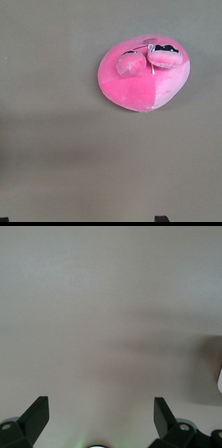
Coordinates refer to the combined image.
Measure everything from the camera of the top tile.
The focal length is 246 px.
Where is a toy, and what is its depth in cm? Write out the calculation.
Position in the image: (144, 76)
Endpoints: (116, 44), (171, 99)
Size in the image = sqrt((171 - 116)**2 + (99 - 44)**2) = 78 px
Physical size ~ 15.2 cm
Depth = focal length * physical size / size in the image = 246 * 15.2 / 78 = 47.9 cm
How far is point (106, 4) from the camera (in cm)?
54.7
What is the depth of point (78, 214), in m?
0.67
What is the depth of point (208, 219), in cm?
65.2
